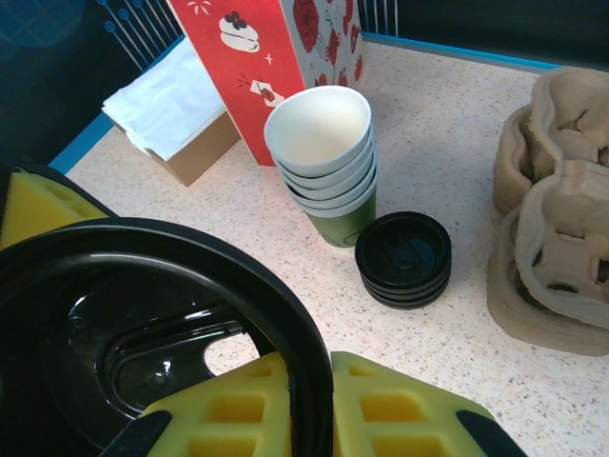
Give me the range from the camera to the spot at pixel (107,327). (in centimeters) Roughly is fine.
10cm
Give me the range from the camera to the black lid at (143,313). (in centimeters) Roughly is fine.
10cm
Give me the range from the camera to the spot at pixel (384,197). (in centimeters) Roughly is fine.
45cm
